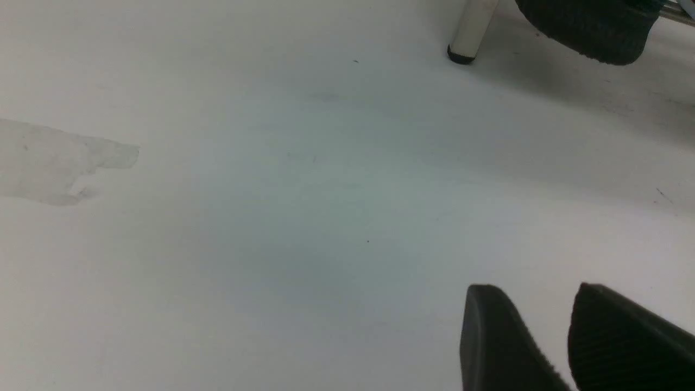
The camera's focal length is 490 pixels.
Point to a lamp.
Not in frame

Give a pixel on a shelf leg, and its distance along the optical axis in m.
(472, 30), 0.360 m

